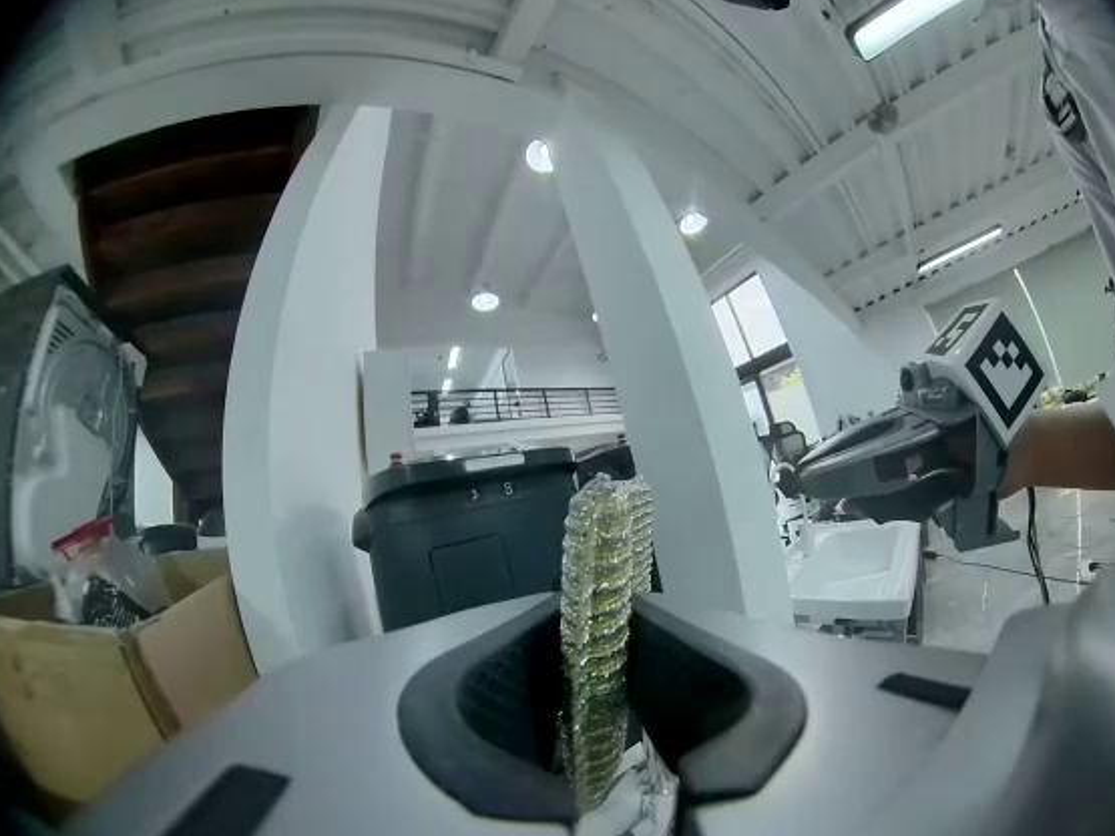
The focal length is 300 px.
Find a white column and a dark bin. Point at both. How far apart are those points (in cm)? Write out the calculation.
White column: at (655, 340), depth: about 69.2 cm
Dark bin: at (477, 549), depth: about 60.9 cm
Difference across the image: about 61.6 cm
Depth difference = 69.2 - 60.9 = 8.3 cm
Total distance = sqrt(difference across the image^2 + depth difference^2) = sqrt(61.6^2 + 8.3^2) = 62.2 cm
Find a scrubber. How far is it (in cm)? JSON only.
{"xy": [605, 621], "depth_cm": 8.2}
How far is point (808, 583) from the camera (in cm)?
74.5
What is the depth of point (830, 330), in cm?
397.0
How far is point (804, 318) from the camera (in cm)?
426.5
